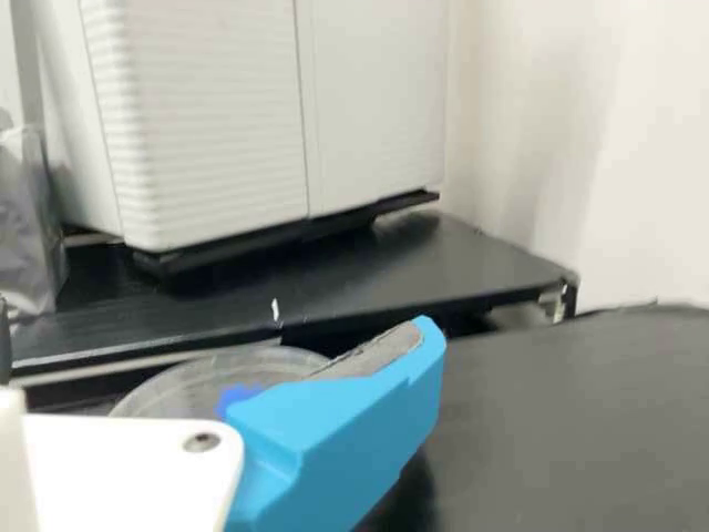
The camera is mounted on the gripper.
Operator: Is the point at 661,421 less than 10 cm away from where the picture was taken?
A) No B) Yes
Robot: A
Operator: What is the distance between the camera and the shelf at 334,272?
A) 36.3 cm B) 66.6 cm
Robot: A
Operator: Given the point at 41,164 and the point at 617,500, return the one closer to the camera.
A) the point at 617,500 B) the point at 41,164
Robot: A
Operator: what depth is the point at 561,450 at
A) 3.5 cm B) 7.6 cm C) 16.7 cm
Robot: C
Operator: What's the range from the camera to the point at 302,174?
A) 37.0 cm B) 21.8 cm C) 7.5 cm D) 12.8 cm
Robot: A
Operator: From where the camera is, is the point at 316,124 the more distant one compared to the point at 22,259?
A) Yes B) No
Robot: A
Operator: What is the distance between the shelf at 334,272 and the point at 41,164, measured point to point?
A) 79.5 cm B) 149.2 cm C) 42.4 cm D) 22.6 cm
Robot: D
Operator: Between the point at 302,174 and the point at 316,124, how far is it?
A) 6.0 cm B) 9.2 cm C) 2.5 cm D) 3.9 cm
Robot: D
